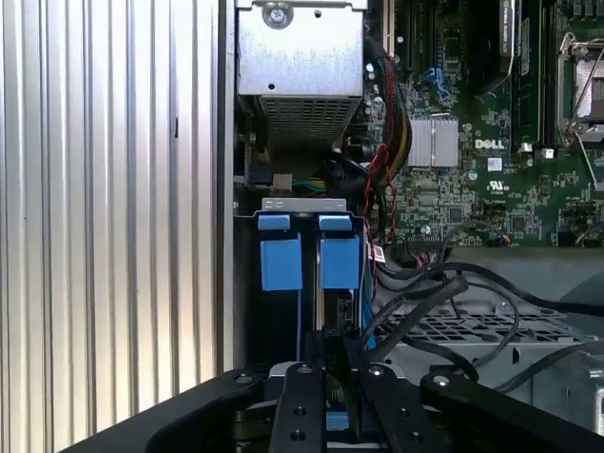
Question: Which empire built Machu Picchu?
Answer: The Inca Empire built Machu Picchu.

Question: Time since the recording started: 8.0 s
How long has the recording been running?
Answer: 8.0 seconds

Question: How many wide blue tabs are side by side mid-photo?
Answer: There are two wide blue tabs side by side.

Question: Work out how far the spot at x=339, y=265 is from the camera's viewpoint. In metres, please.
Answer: 0.197 metres

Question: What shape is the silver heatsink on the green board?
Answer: It is roughly square.

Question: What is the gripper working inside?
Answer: An open computer case

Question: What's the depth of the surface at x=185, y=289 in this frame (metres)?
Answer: 0.342 metres

